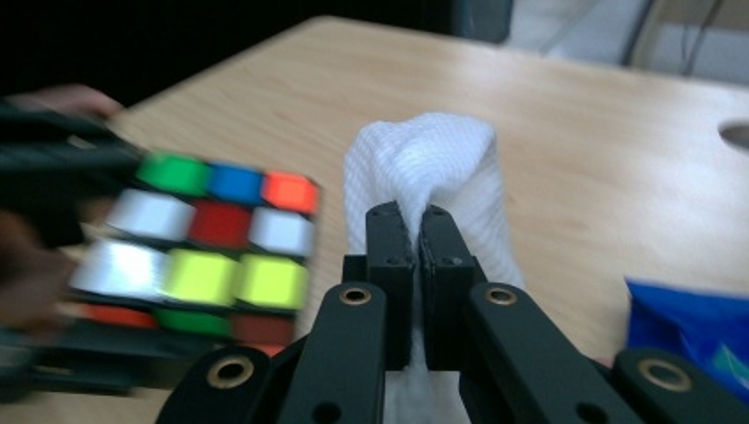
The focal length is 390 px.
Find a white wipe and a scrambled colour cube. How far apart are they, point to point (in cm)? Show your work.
White wipe: at (424, 166), depth ~ 11.5 cm
Scrambled colour cube: at (202, 253), depth ~ 10.6 cm
Difference across the image ~ 6.8 cm
Depth difference = 11.5 - 10.6 = 0.9 cm
Straight-line distance = sqrt(difference across the image**2 + depth difference**2) = sqrt(6.8**2 + 0.9**2) = 6.9 cm
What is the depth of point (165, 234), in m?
0.11
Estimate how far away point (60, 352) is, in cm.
9.3
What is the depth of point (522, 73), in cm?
41.6
